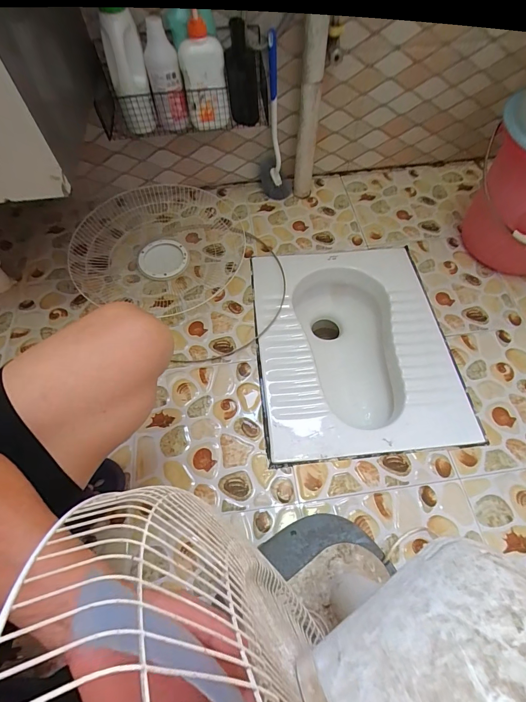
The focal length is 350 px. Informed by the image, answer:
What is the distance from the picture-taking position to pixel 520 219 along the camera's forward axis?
0.738 meters

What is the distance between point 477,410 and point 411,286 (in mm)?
317

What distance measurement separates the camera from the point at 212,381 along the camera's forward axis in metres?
0.737

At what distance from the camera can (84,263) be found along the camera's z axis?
880 mm

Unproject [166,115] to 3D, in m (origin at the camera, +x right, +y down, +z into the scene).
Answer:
(-0.204, -0.496, 0.735)

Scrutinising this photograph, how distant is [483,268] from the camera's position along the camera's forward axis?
2.887ft

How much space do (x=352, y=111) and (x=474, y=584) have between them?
1.022 m

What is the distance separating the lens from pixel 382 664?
0.603 feet

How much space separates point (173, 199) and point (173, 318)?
0.431 metres

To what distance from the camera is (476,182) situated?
1.020 meters

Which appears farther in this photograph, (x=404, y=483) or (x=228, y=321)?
(x=228, y=321)

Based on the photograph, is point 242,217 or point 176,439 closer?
point 176,439

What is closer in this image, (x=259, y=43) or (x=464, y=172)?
(x=259, y=43)

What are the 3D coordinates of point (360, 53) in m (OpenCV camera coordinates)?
(0.219, -0.662, 0.777)

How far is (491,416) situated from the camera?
69.3 cm

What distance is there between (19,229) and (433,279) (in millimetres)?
1153

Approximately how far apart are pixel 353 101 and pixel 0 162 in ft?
2.580

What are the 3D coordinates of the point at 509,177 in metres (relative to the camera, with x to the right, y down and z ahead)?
(0.519, -0.364, 0.732)

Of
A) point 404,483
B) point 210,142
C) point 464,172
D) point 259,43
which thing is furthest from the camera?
point 464,172

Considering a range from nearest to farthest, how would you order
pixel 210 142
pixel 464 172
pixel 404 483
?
pixel 404 483 → pixel 210 142 → pixel 464 172

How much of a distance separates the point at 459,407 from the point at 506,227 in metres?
0.412

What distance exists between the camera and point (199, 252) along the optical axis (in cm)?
91.5

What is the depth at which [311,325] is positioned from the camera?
1.003 m
